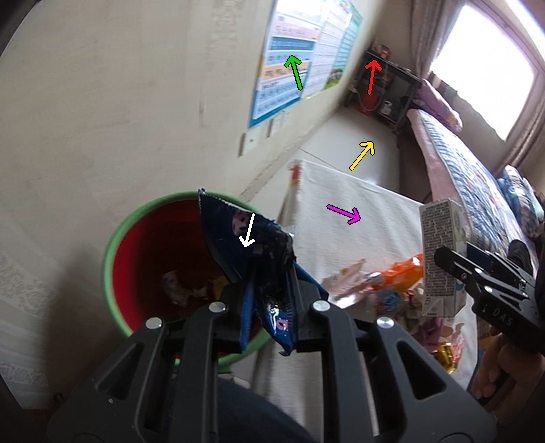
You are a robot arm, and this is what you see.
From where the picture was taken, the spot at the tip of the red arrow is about 165.4 centimetres away.
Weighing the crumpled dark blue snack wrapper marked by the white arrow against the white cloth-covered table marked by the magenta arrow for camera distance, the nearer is the crumpled dark blue snack wrapper.
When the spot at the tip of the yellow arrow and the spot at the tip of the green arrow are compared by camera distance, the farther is the spot at the tip of the yellow arrow.
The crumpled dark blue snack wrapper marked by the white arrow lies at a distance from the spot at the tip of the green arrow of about 66.2 centimetres.
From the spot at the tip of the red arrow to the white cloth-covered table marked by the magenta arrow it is 234.5 centimetres.
